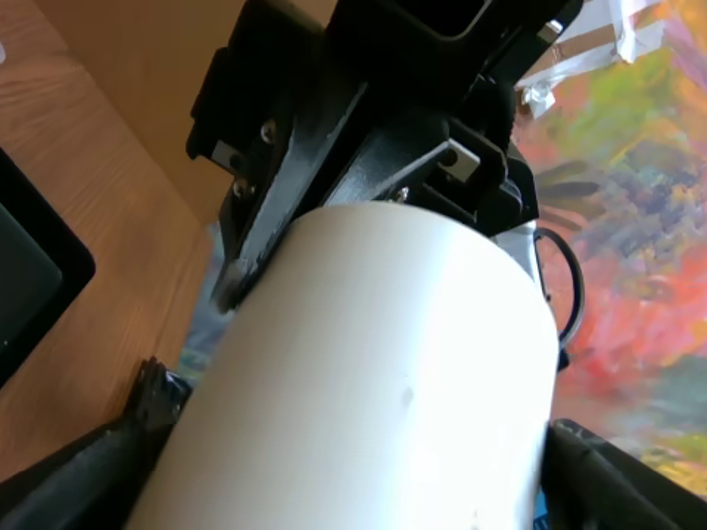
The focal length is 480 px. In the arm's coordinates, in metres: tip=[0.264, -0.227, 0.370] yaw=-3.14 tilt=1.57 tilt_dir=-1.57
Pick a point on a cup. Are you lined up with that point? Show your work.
Cup: at (374, 384)
Where the gripper would land if lowered straight down: (341, 435)
Offset right in the image ≈ -0.022 m (measured in the arm's xy plane; from this camera angle, the point appears right of the landing spot)
Offset up in the image ≈ -0.017 m (measured in the arm's xy plane; from this camera angle, the point appears above the landing spot)
Image right, in the arm's axes = (cos(yaw), sin(yaw)) = (cos(-3.14), sin(-3.14)) = (-1.000, -0.002)
Image up, in the arm's axes = (-sin(yaw), cos(yaw)) = (0.002, -1.000)
Move = offset right × image right + offset up × image up = -0.022 × (-1.000, -0.002) + (-0.017) × (0.002, -1.000) = (0.022, 0.017) m
New position = tip + move = (0.264, -0.227) + (0.022, 0.017) = (0.286, -0.210) m
Length of the move = √(0.022² + 0.017²) = 0.028 m
Lined up (within 0.02 m)? 0.028 ≥ 0.02, so no
